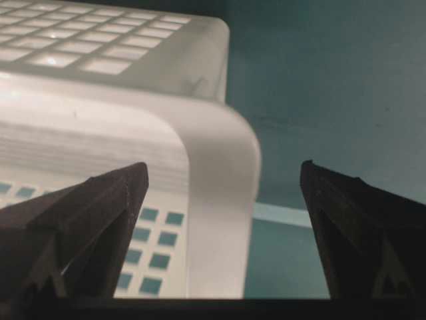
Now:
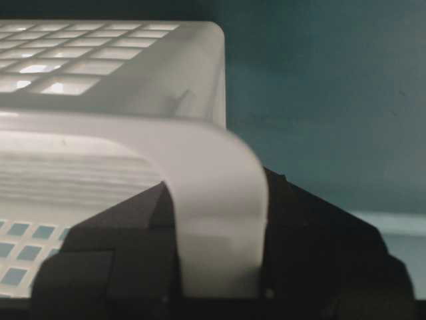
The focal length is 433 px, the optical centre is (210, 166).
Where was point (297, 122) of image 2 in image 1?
[286, 128]
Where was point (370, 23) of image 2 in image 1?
[359, 49]
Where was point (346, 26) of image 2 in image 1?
[338, 49]
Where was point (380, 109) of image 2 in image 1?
[360, 124]
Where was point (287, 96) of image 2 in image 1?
[280, 104]
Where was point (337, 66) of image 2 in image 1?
[326, 82]
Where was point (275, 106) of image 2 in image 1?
[268, 112]
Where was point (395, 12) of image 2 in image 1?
[381, 42]
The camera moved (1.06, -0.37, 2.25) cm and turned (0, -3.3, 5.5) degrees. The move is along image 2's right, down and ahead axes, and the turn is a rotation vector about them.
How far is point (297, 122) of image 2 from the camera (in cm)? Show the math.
Match in image 1: (286, 128)
Lens distortion: small
Without the rotation = (286, 128) rotated by (0, 3.3, -5.5) degrees = (308, 119)
Parallax in x = 308 − 297 = 11 px
Pixels from centre = 308 − 210 = 98 px
Depth = (focal length × move right − pixels from centre × move ahead) / parallax = (433 × 1.06 − 98 × 2.25) / 11 = (458.98 − 220.5) / 11 = 238.48 / 11 = 21.7 cm
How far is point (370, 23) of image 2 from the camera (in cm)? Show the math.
Match in image 1: (359, 49)
Lens distortion: small
Without the rotation = (359, 49) rotated by (0, 3.3, -5.5) degrees = (375, 31)
Parallax in y = 31 − 23 = 8 px, too small to triangulate
Depth by eye ≈ 17.6 cm
